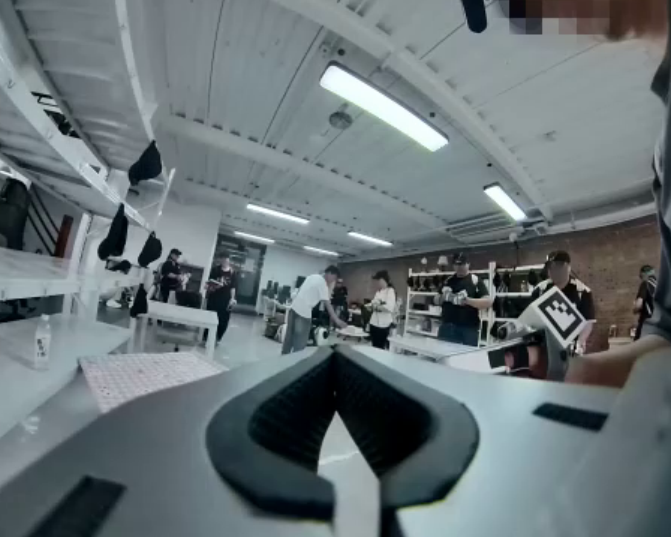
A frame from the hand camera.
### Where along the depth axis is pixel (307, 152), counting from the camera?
About 257.3 cm.

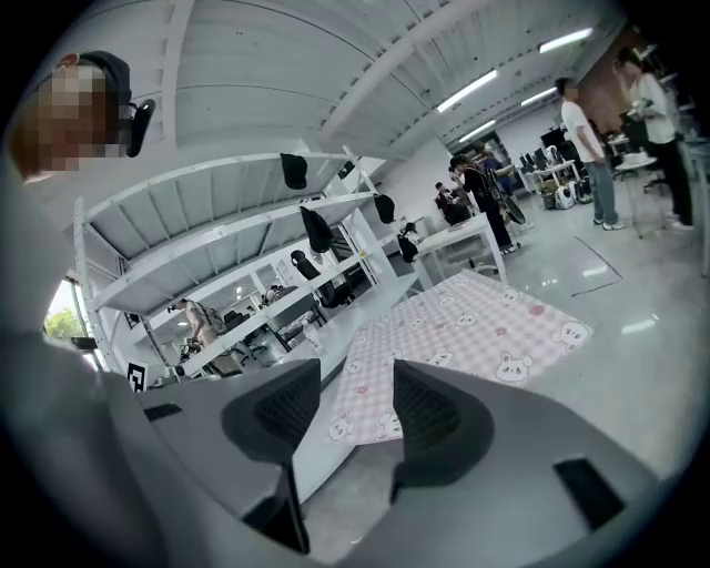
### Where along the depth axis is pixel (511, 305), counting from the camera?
About 40.9 cm.

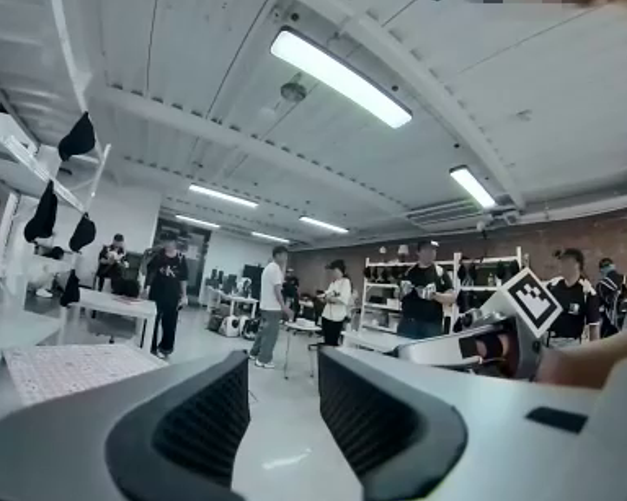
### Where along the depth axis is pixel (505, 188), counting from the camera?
About 278.9 cm.

